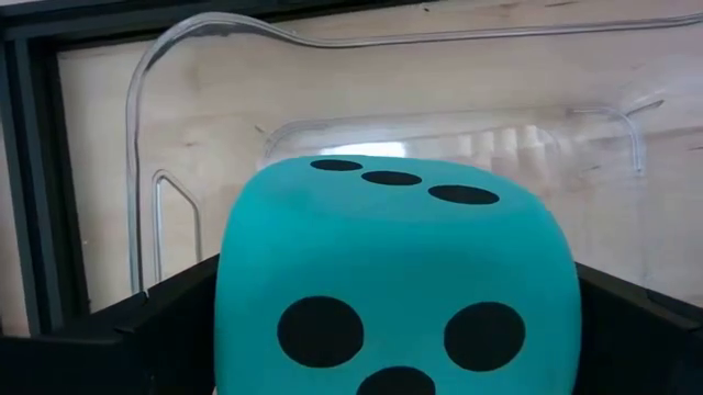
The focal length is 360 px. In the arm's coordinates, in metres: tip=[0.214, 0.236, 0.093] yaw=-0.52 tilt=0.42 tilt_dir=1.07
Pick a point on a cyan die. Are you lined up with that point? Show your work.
Cyan die: at (397, 286)
Going straight down, the gripper lands at: (386, 263)
Error right in the picture ≈ -0.002 m
Error up in the picture ≈ 0.000 m
Picture right, in the arm's axes = (cos(yaw), sin(yaw)) = (cos(-0.52), sin(-0.52)) = (0.868, -0.497)
Picture up, in the arm's axes = (-sin(yaw), cos(yaw)) = (0.497, 0.868)
Move = error right * picture right + error up * picture up = -0.002 * (0.868, -0.497) + 0.000 * (0.497, 0.868) = (-0.002, 0.001) m
Target = tip + move = (0.214, 0.236) + (-0.002, 0.001) = (0.212, 0.237) m
Distance to move = sqrt((-0.002)^2 + 0.001^2) = 0.002 m
Lined up (within 0.02 m)? 0.002 < 0.02, so yes
